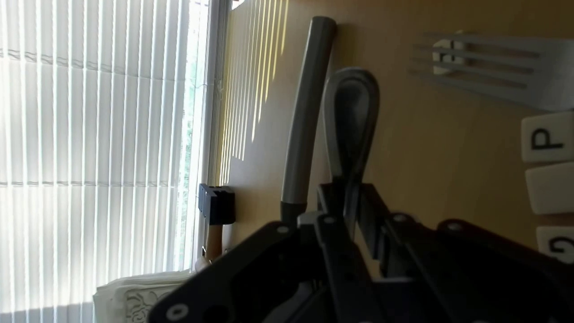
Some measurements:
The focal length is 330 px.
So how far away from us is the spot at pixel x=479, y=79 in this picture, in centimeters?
About 16.0 cm from the camera.
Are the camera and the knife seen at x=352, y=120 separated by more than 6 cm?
yes
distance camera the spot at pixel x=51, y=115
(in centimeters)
The depth is 54.9 cm.
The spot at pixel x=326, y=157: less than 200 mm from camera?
no
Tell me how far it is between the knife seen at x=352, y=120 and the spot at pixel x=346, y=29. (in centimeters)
It comes to 14.4 cm.
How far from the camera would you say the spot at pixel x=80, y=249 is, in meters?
It's roughly 0.610 m from the lens.
